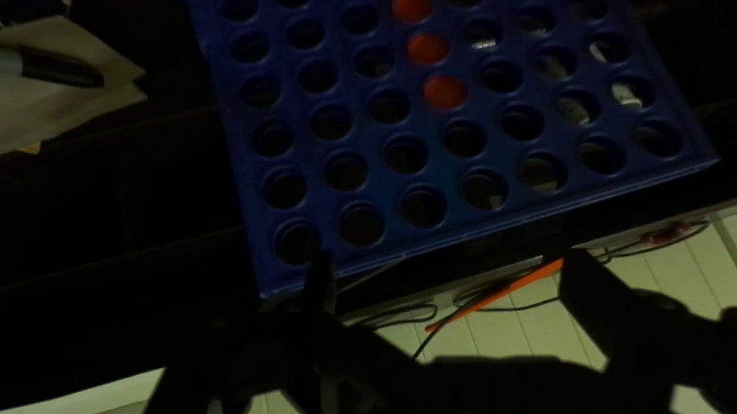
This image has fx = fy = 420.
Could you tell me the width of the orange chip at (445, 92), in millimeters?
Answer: 25 millimeters
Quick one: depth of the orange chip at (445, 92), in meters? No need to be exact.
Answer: 0.25 meters
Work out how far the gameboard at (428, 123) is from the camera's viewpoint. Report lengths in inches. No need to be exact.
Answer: 10 inches
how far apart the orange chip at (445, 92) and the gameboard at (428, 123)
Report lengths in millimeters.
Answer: 24 millimeters
